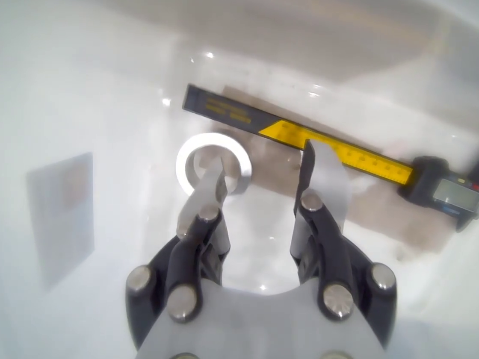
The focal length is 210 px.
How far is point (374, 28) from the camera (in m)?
0.125
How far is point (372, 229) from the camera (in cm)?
16.3
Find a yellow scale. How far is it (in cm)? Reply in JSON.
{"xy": [285, 131], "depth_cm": 13.3}
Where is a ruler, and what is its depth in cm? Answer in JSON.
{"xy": [201, 101], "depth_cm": 12.8}
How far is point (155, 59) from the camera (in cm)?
12.9
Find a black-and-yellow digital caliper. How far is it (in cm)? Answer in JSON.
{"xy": [427, 181], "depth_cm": 13.5}
